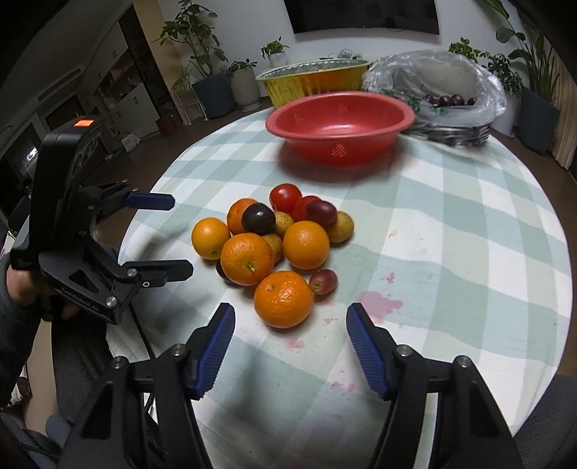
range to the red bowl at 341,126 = 0.311m
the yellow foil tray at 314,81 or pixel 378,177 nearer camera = Pixel 378,177
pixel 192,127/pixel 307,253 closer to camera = Pixel 307,253
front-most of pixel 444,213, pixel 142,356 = Pixel 142,356
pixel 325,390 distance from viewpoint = 0.118m
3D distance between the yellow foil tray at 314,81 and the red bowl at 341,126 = 0.093m
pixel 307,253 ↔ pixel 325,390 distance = 0.095m
